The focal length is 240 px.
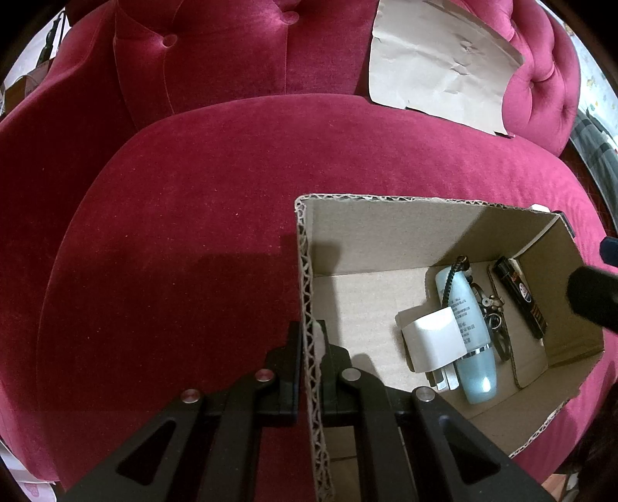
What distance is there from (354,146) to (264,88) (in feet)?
0.659

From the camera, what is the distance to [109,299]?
0.133 meters

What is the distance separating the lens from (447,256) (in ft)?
0.449

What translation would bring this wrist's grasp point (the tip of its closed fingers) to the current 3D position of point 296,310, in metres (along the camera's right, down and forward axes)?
(-0.005, -0.010, 0.005)

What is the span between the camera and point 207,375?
0.116 metres

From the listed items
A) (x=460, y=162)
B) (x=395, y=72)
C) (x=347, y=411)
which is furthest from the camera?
(x=395, y=72)

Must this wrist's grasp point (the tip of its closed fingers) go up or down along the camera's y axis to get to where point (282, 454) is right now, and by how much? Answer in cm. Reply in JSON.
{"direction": "down", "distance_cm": 6.6}

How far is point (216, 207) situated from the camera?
17.1 centimetres

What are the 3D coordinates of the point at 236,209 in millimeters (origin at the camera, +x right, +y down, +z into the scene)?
(-52, -44, 170)

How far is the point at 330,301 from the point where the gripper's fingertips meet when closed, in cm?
2.2

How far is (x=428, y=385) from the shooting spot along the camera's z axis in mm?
113

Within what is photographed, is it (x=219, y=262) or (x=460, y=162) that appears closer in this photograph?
(x=219, y=262)

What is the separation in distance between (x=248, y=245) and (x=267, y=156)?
0.318 ft

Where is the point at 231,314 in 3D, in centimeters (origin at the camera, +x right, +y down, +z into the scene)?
(-4.3, 2.8, 13.3)

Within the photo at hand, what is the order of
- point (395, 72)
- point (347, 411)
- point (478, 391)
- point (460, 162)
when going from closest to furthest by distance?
point (347, 411) < point (478, 391) < point (460, 162) < point (395, 72)

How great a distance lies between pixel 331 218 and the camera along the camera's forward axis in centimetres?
9.9

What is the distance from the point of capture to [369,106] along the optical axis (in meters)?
0.256

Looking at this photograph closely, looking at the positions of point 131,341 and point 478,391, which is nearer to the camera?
point 478,391

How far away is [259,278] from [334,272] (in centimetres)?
4.6

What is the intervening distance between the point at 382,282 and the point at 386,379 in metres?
0.060

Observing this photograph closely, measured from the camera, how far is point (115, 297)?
13.5 centimetres

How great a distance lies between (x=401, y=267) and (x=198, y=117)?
1.009ft

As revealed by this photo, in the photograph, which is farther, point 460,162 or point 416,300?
point 460,162

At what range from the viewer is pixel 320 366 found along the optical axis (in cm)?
6.7

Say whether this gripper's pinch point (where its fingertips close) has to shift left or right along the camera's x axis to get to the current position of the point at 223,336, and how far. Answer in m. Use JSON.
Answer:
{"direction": "left", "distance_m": 0.047}

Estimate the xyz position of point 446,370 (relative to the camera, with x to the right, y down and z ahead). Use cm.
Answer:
(8.3, 6.1, 11.1)

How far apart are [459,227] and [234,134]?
231mm
